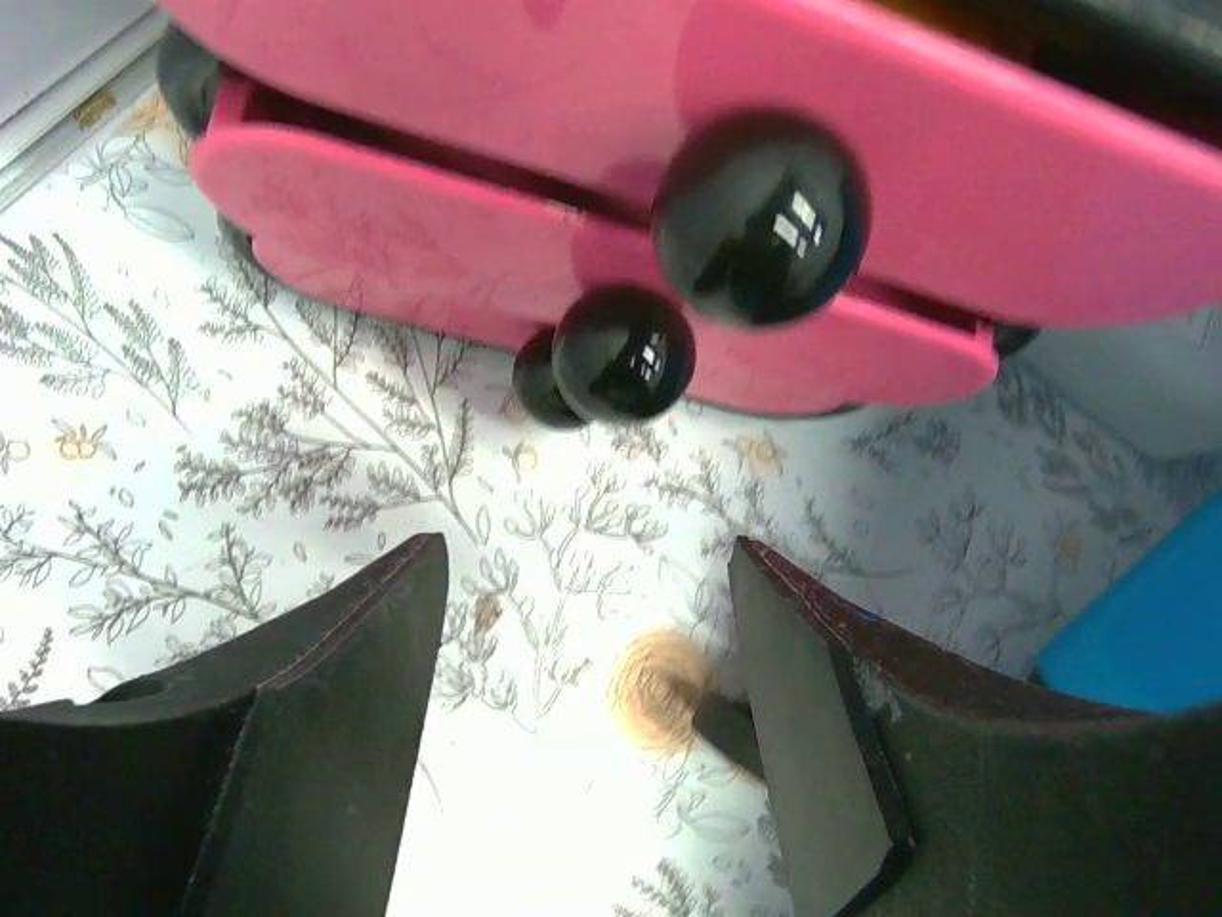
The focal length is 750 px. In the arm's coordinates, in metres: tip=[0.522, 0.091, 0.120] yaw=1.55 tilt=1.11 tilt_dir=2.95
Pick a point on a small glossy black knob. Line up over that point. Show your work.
Small glossy black knob: pixel (760, 209)
Going straight down, the gripper lands at: (496, 580)
Gap right in the image ≈ 0.002 m
Gap up in the image ≈ 0.040 m
Image right, in the arm's axes = (cos(yaw), sin(yaw)) = (cos(1.55), sin(1.55)) = (0.021, 1.000)
Image up, in the arm's axes = (-sin(yaw), cos(yaw)) = (-1.000, 0.021)
Move = gap right × image right + gap up × image up = 0.002 × (0.021, 1.000) + 0.040 × (-1.000, 0.021) = (-0.040, 0.003) m
Goal = tip + move = (0.522, 0.091) + (-0.040, 0.003) = (0.482, 0.094) m
Length of the move = √((-0.040)² + 0.003²) = 0.040 m
Lined up before moving (within 0.02 m)? 0.040 ≥ 0.02, so no
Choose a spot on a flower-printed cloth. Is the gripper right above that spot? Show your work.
Flower-printed cloth: pixel (222, 440)
Going straight down, the gripper lands at: (496, 580)
Gap right in the image ≈ -0.084 m
Gap up in the image ≈ 0.040 m
Image right, in the arm's axes = (cos(yaw), sin(yaw)) = (cos(1.55), sin(1.55)) = (0.021, 1.000)
Image up, in the arm's axes = (-sin(yaw), cos(yaw)) = (-1.000, 0.021)
Move = gap right × image right + gap up × image up = -0.084 × (0.021, 1.000) + 0.040 × (-1.000, 0.021) = (-0.042, -0.083) m
Goal = tip + move = (0.522, 0.091) + (-0.042, -0.083) = (0.480, 0.008) m
Length of the move = √((-0.042)² + (-0.083)²) = 0.093 m
Lined up (within 0.02 m)? 0.093 ≥ 0.02, so no
